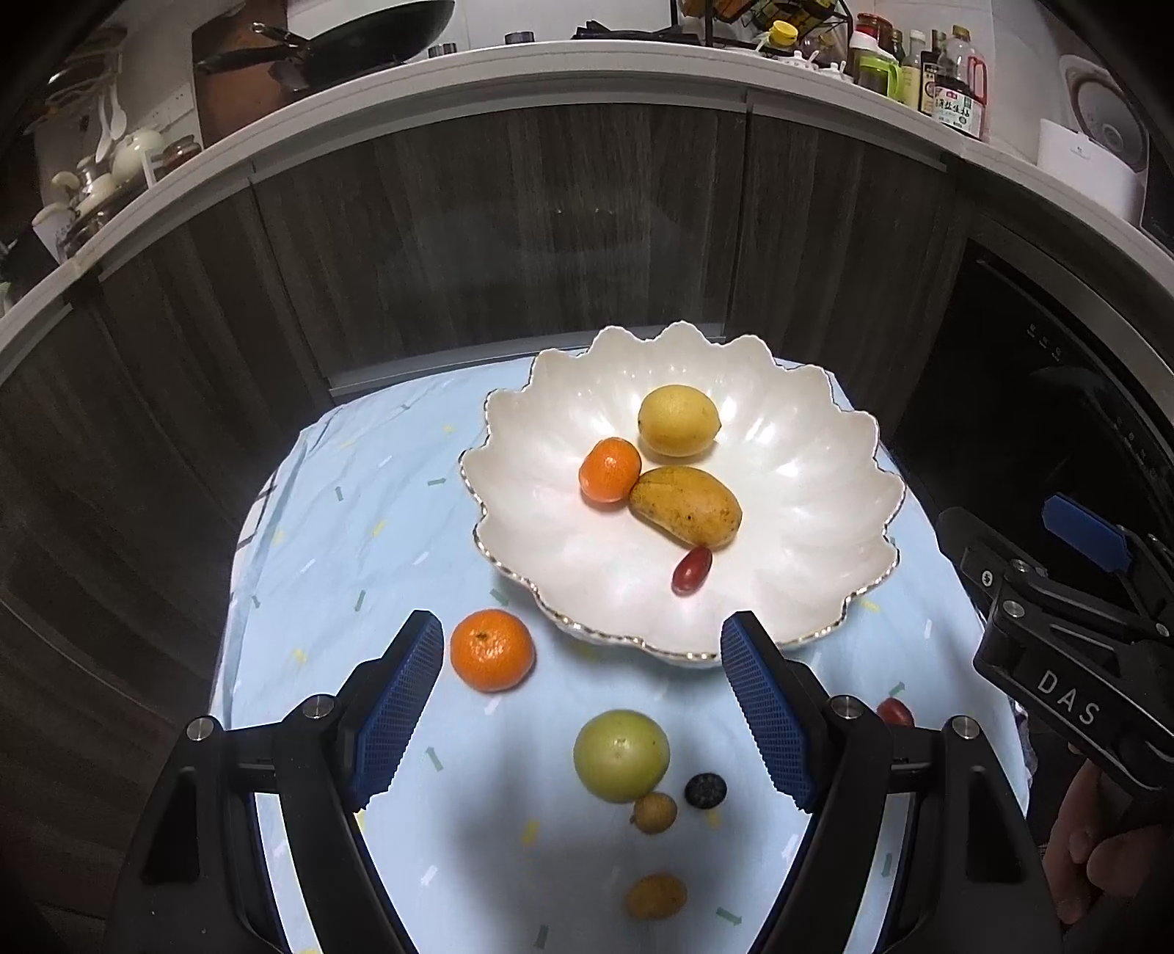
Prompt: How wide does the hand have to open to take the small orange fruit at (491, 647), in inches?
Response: About 1.8 inches across.

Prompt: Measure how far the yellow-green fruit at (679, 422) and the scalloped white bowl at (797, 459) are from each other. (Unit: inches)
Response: Just about 4.2 inches.

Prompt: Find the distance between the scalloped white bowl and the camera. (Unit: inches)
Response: Roughly 12.9 inches from the viewpoint.

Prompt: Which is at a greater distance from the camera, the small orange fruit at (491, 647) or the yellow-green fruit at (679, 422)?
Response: The yellow-green fruit, it's more distant.

